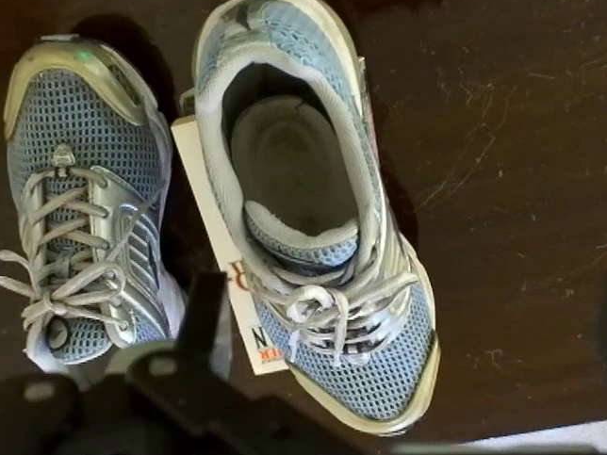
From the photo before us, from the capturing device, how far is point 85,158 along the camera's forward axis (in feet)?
1.309

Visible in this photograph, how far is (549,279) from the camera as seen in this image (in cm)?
48.5

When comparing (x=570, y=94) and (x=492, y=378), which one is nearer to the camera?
(x=570, y=94)

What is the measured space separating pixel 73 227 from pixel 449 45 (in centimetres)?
24.8

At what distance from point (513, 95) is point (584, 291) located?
15.3cm

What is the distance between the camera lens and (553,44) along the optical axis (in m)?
0.416

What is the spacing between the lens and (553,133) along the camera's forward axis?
43.9 cm

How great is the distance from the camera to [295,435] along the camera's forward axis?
0.294 ft

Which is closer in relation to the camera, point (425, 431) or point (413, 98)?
point (413, 98)

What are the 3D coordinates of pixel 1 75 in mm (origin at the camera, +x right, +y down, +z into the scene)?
(-198, -100, 447)

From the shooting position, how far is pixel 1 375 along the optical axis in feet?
1.831

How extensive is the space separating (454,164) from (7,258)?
0.279 metres

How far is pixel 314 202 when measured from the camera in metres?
0.358

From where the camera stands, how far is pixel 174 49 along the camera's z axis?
1.417ft

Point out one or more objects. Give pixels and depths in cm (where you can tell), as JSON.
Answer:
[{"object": "books", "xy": [264, 355]}, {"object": "dark table", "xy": [576, 102], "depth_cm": 43.0}, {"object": "shoe", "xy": [332, 310], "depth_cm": 32.4}]

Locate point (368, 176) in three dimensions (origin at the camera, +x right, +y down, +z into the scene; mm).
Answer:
(29, -23, 310)

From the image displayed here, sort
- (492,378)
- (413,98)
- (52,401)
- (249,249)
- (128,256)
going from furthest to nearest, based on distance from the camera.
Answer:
(492,378)
(413,98)
(128,256)
(249,249)
(52,401)

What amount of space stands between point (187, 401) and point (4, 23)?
15.80 inches
